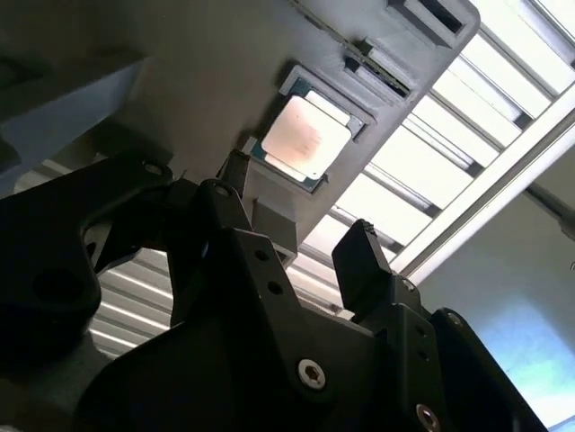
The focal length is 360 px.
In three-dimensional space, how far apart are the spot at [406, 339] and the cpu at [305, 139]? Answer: Approximately 14.3 centimeters.
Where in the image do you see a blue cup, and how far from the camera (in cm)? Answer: Not in the image.
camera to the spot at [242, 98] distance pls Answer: Approximately 20.7 centimeters.
